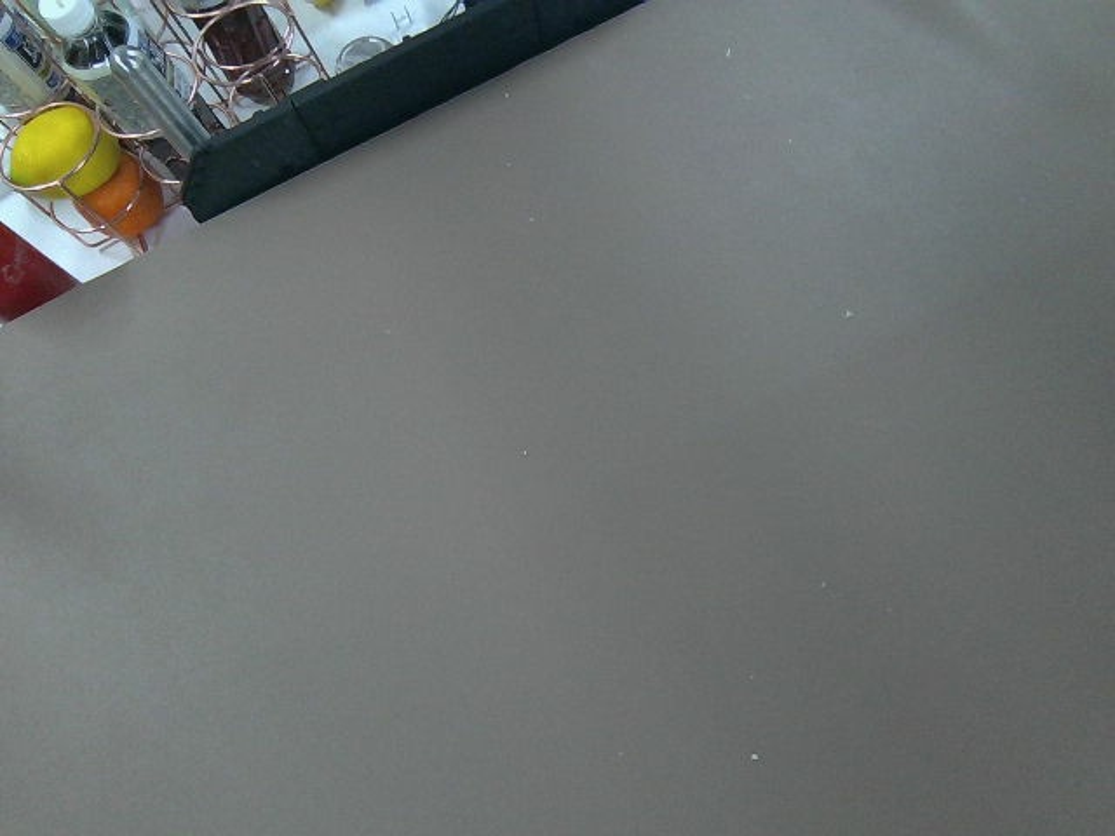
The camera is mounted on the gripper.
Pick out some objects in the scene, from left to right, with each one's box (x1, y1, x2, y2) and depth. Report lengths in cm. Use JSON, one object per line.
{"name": "dark red object", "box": [0, 225, 78, 322], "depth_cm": 58.6}
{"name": "yellow lemon", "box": [10, 104, 120, 199], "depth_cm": 62.0}
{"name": "orange fruit", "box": [82, 153, 164, 237], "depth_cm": 63.0}

